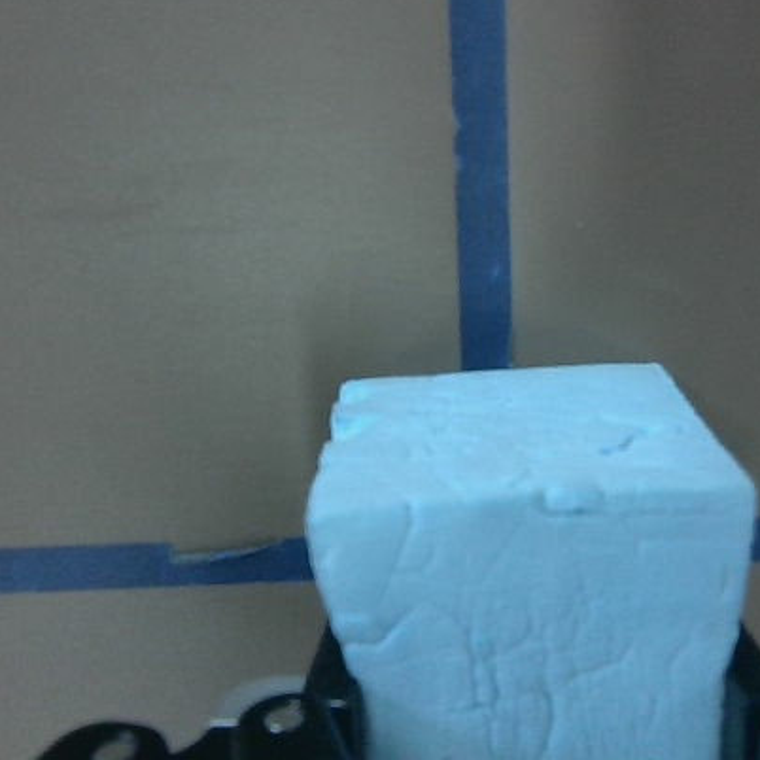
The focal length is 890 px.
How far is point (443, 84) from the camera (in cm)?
16.7
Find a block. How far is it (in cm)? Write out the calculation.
Location: (530, 534)
Opposite edges: (312, 562), (747, 562)
Span in pixels = 747 - 312 = 435 px
Physical span: about 6.3 cm
Distance from the camera = focal length * physical span / span in pixels = 890 * 6.3 / 435 = 12.9 cm
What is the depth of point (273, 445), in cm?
18.4
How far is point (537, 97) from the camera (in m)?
0.167
